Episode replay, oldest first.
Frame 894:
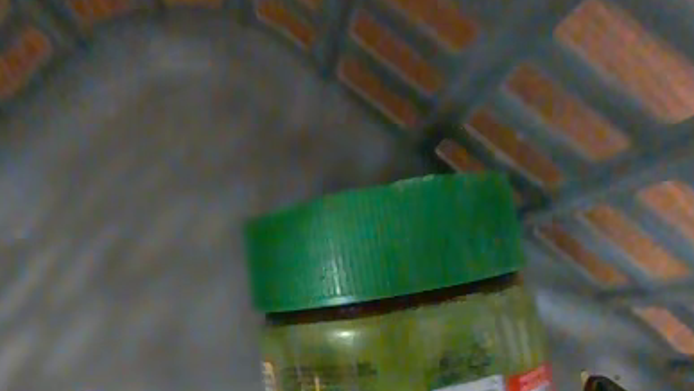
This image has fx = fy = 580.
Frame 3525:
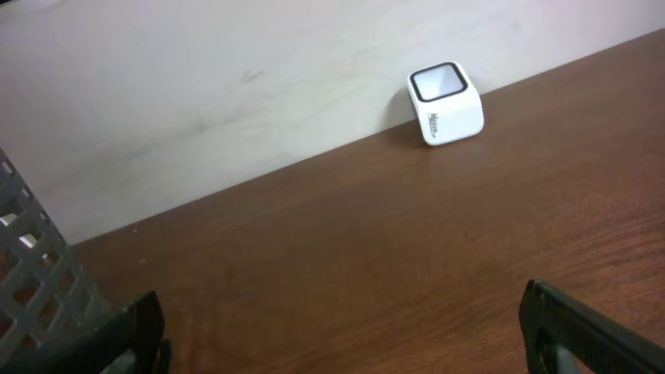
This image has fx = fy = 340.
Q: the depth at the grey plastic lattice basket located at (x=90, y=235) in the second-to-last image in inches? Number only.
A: 6.8
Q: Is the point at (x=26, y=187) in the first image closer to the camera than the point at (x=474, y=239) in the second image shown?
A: Yes.
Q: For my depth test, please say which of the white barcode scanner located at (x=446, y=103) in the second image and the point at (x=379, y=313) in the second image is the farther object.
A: white barcode scanner located at (x=446, y=103) in the second image
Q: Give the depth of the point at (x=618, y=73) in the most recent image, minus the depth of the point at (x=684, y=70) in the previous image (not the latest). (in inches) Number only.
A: 16.8
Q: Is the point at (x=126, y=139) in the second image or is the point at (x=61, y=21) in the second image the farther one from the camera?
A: point at (x=126, y=139) in the second image
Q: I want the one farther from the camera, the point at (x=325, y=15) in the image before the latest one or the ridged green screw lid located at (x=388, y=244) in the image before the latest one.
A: point at (x=325, y=15) in the image before the latest one
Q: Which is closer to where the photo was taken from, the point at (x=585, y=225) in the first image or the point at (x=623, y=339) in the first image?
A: point at (x=585, y=225) in the first image
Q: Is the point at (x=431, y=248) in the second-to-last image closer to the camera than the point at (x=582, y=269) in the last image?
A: Yes.
